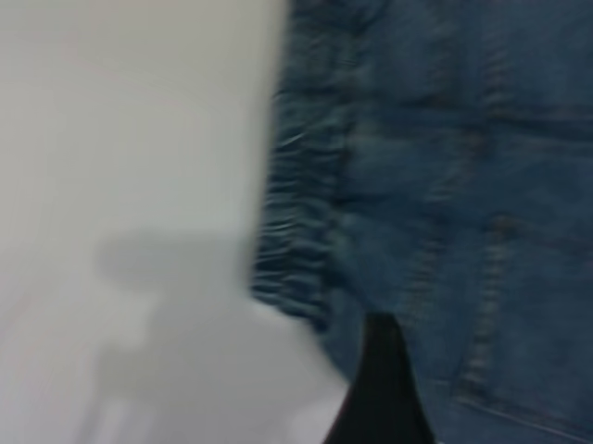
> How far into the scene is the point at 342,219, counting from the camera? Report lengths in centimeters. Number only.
33.6
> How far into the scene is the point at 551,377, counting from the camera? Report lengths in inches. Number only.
14.0
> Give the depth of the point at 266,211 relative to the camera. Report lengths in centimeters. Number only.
33.5
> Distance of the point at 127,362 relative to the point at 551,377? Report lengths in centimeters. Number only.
25.5
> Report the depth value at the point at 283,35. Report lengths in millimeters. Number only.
359
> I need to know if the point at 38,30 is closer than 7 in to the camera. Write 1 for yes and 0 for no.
0
